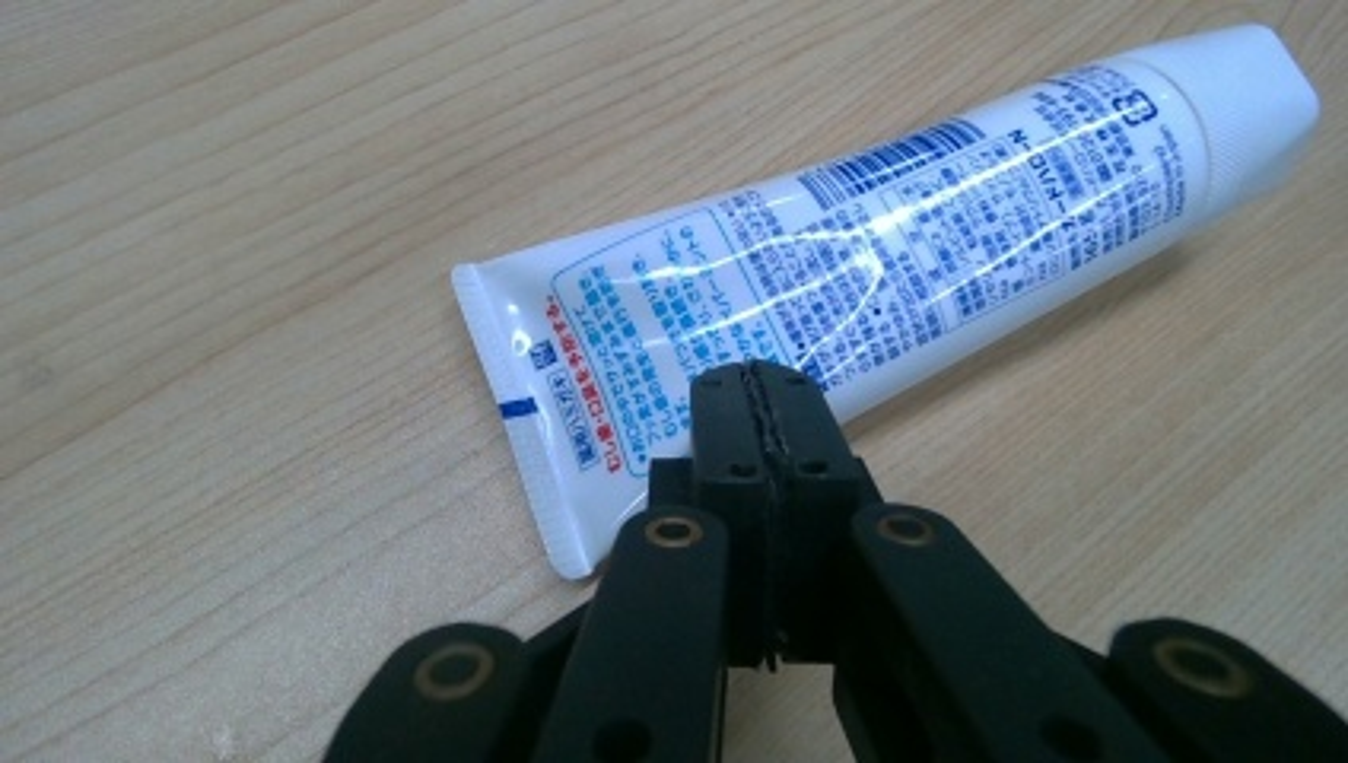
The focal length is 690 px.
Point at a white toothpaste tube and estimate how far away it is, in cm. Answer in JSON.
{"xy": [891, 271], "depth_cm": 11.8}
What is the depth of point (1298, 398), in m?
0.14
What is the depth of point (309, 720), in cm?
11.0
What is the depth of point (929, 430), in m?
0.14
